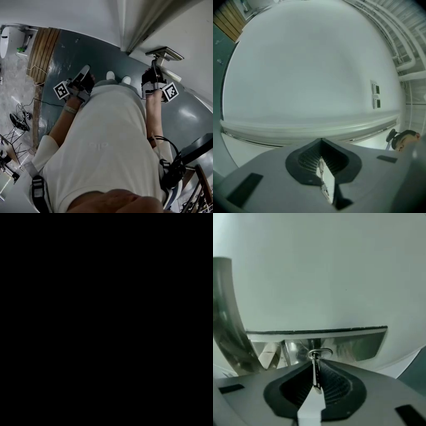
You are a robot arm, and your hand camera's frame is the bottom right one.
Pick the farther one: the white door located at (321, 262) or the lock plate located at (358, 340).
The lock plate.
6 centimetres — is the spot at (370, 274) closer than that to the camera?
No.
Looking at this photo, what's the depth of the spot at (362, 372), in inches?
Approx. 2.5 inches.
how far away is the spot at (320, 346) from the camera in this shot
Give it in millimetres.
Approx. 143 millimetres.
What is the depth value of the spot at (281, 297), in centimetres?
Approx. 11.2 centimetres.
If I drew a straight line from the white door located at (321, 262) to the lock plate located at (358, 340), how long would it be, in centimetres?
Approx. 15.3 centimetres.
